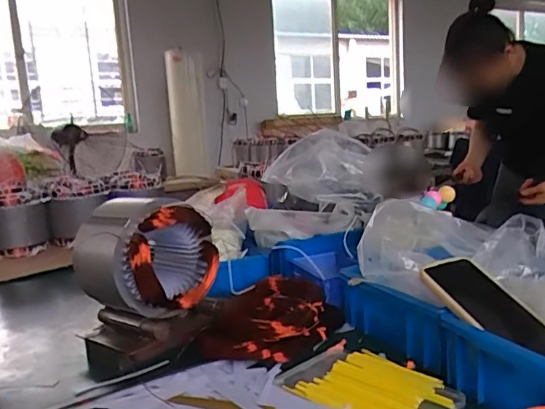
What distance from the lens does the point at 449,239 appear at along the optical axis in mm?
757

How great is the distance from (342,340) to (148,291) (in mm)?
260

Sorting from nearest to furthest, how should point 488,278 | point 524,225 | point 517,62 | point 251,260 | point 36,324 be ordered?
point 488,278, point 524,225, point 251,260, point 36,324, point 517,62

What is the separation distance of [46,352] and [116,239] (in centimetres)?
73.4

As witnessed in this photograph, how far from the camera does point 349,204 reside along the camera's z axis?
3.154ft

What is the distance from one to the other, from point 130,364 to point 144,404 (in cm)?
8.6

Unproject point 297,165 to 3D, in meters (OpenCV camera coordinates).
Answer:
(0.053, -0.082, 1.078)

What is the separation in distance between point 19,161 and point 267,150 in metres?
1.068

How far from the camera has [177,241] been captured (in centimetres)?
73.2

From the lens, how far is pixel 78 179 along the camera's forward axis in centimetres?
156.1

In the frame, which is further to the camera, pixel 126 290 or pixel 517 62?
pixel 517 62

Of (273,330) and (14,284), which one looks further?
(14,284)

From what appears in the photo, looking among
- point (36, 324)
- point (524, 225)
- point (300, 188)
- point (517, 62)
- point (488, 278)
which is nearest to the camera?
point (488, 278)

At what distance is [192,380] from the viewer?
607mm

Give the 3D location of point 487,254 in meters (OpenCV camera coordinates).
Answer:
(0.277, 0.064, 0.644)

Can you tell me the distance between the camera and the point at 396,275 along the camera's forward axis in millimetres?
637

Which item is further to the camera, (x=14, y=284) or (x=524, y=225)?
(x=14, y=284)

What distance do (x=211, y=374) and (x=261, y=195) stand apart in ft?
2.271

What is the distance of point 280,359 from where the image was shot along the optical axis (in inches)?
24.78

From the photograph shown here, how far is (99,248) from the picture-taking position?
2.196ft

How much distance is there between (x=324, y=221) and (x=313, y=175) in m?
0.183

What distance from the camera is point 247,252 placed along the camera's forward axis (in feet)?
3.265

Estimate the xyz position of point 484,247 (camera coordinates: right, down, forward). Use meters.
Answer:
(0.272, 0.056, 0.643)
